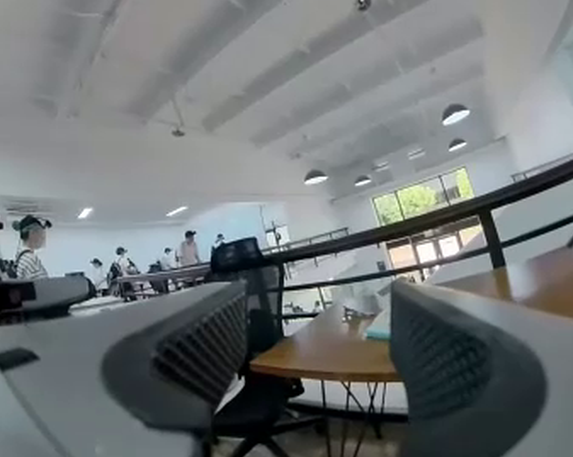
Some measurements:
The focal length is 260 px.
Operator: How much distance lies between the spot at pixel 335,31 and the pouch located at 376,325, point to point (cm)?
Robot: roughly 386.3 centimeters
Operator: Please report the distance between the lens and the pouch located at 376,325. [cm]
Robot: The pouch located at 376,325 sits about 76.5 centimeters away.
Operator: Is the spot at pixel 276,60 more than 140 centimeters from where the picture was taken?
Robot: Yes.
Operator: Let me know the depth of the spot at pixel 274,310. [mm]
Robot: Depth: 1428 millimeters.
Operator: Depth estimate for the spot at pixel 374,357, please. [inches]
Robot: I'd say 24.6 inches.
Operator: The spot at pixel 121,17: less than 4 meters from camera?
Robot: Yes.
